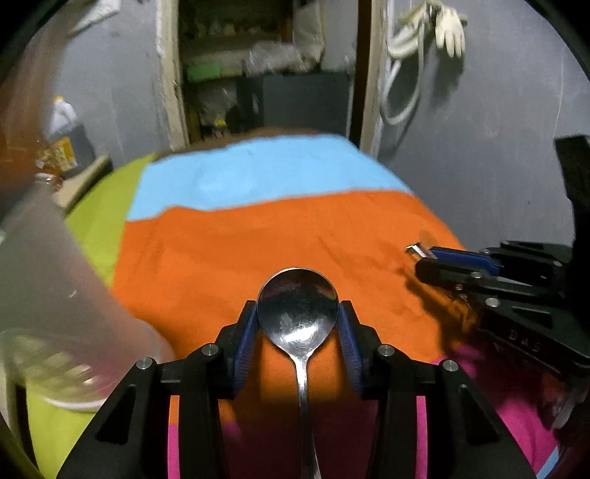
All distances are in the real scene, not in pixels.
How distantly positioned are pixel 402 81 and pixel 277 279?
89.6 centimetres

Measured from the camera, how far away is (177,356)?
121 millimetres

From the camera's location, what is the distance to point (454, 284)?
0.116 meters

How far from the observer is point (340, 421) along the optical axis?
96 mm

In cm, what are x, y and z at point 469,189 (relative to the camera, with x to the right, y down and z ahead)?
(56.9, -19.5, 56.4)

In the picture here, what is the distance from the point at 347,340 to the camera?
0.306 feet

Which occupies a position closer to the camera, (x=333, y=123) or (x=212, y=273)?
(x=212, y=273)

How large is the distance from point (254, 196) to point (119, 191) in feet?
0.698

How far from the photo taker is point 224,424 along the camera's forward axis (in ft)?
0.302

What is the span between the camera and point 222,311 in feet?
0.477

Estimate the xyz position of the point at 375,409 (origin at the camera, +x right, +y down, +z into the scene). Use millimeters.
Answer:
(46, 92, 100)

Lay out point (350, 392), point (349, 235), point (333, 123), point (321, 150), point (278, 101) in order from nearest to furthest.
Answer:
point (350, 392), point (349, 235), point (321, 150), point (278, 101), point (333, 123)

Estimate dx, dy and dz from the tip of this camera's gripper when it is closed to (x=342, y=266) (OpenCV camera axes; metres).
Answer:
(0.037, -0.021, 0.047)

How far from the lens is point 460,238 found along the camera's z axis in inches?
25.65

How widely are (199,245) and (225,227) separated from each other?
0.104 ft

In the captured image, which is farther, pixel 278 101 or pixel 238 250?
pixel 278 101

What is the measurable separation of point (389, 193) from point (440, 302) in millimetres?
146

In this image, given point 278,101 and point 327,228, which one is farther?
point 278,101

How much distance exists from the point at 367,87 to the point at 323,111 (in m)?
0.366

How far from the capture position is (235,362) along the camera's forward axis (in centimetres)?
7.4

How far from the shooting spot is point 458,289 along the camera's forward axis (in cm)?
11.3

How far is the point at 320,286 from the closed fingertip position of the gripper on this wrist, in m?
0.021

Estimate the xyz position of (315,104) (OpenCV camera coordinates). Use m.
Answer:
(0.098, -0.721, 0.962)

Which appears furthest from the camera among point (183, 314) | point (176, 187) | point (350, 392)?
point (176, 187)

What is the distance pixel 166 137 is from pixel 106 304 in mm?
656

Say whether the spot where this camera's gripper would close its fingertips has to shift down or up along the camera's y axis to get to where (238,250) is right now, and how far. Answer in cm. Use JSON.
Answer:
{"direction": "up", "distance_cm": 3.3}

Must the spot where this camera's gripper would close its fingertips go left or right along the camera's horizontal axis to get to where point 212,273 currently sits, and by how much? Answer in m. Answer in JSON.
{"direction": "left", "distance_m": 0.064}
